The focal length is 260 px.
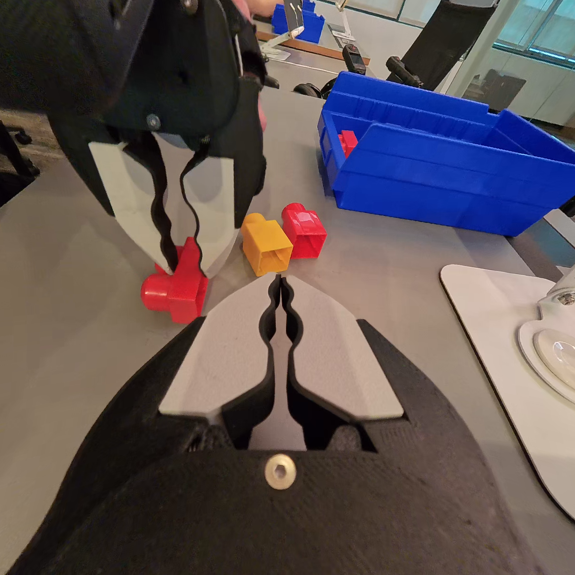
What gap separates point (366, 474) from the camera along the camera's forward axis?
0.050 meters

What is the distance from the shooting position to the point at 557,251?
0.375 meters

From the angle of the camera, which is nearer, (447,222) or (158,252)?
(158,252)

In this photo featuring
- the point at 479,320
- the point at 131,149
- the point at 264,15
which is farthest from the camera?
the point at 264,15

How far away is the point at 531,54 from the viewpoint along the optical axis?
3857mm

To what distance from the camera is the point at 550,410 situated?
20.2 cm

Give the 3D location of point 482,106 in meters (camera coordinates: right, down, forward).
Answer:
(0.306, -0.285, 0.420)

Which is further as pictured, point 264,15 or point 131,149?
point 264,15

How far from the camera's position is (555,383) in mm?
214

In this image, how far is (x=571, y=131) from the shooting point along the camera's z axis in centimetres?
441.5

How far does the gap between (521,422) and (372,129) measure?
0.892 feet

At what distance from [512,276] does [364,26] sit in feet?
17.112

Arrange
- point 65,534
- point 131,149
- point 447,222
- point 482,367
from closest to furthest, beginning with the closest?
1. point 65,534
2. point 131,149
3. point 482,367
4. point 447,222

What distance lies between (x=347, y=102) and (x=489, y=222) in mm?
272

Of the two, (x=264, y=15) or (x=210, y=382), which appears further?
(x=264, y=15)

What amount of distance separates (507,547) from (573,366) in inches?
10.74

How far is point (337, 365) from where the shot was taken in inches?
3.06

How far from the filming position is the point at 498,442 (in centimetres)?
18.1

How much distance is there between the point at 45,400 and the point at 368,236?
31.4 cm

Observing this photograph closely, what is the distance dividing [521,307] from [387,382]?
0.964ft

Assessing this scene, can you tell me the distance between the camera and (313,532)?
0.139 ft

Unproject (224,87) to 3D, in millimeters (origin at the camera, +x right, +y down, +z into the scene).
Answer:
(-26, -80, 103)

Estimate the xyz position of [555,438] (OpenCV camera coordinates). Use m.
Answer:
(0.190, 0.108, 0.187)
